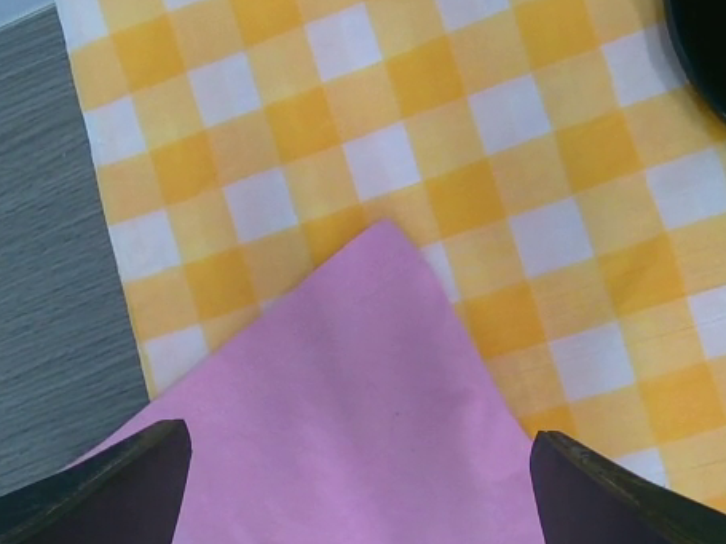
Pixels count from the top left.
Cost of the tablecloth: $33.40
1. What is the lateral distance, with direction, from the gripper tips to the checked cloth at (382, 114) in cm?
right: 0.8 cm
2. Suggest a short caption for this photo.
Gripper above layered cloths
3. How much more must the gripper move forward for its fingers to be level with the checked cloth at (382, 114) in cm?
~15.3 cm
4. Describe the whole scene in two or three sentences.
A plain pink cloth lies partly over a yellow and white checked cloth, with a grey textured surface showing on the left. Two dark gripper fingers reach in from the bottom corners. Part of a dark, rounded object shows at the top right.
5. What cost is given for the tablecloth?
$33.40
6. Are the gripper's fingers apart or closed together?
Apart
